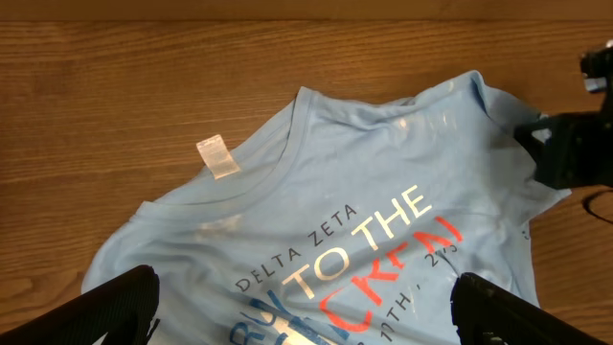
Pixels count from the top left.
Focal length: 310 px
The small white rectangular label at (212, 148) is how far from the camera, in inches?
12.8 in.
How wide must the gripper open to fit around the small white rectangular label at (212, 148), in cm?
2.7 cm.
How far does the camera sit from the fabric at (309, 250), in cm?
31.9 cm.
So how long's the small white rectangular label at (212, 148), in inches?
1.7 in.
